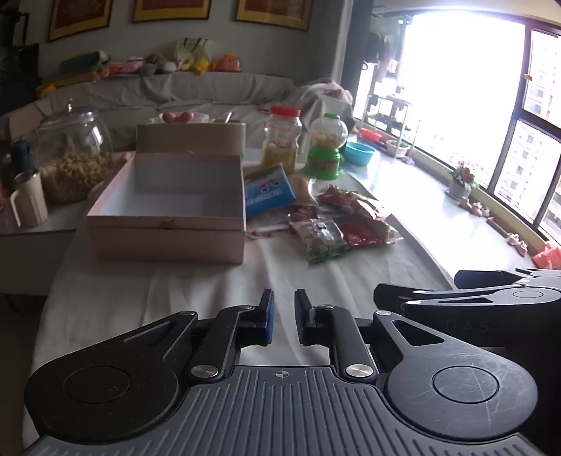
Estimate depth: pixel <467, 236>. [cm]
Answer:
~168.7 cm
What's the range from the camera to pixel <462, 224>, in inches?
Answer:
~72.6 in
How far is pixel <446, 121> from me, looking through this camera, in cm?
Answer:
~247.2 cm
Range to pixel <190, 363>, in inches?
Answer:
~2.4 in
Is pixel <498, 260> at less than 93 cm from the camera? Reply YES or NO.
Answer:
NO
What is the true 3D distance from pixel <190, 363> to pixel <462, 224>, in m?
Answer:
~2.374 m
